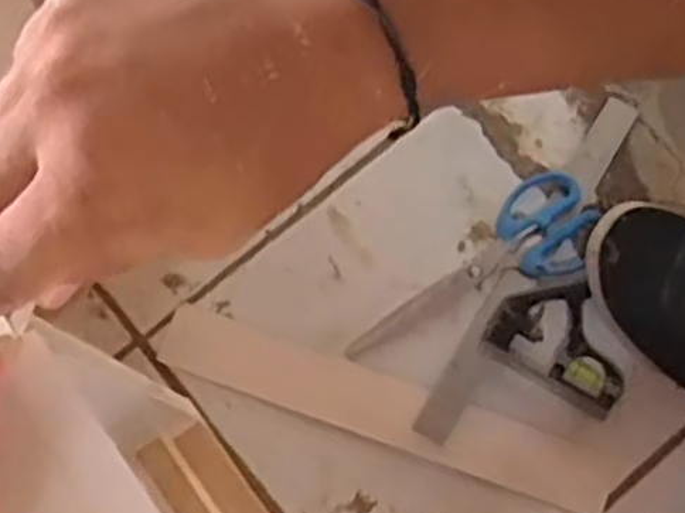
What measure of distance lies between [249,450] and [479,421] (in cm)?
16.3

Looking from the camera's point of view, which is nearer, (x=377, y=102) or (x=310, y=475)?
(x=377, y=102)

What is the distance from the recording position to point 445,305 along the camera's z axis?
67.5 centimetres

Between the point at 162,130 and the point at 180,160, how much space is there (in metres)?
0.010

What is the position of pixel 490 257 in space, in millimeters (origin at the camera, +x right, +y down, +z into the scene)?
(108, 1, 677)

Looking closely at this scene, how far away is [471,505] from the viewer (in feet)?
2.125

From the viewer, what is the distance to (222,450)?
2.151 ft

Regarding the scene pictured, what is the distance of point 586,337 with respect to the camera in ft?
2.188

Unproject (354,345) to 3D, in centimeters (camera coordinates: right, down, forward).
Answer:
(0.9, 6.4, 67.7)

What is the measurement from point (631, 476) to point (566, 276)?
0.149 meters

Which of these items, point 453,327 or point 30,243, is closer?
point 30,243

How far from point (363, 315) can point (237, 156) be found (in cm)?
44.1

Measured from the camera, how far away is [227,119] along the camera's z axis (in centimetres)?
24.2

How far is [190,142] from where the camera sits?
0.788 ft

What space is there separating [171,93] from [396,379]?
1.503 ft

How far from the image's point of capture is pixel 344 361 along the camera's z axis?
0.673 m

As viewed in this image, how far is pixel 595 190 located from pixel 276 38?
513mm

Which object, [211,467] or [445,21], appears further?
[211,467]

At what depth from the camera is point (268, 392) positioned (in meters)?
0.664

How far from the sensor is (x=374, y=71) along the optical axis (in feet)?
0.813

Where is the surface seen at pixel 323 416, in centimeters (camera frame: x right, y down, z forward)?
(-1.3, 11.3, 66.1)
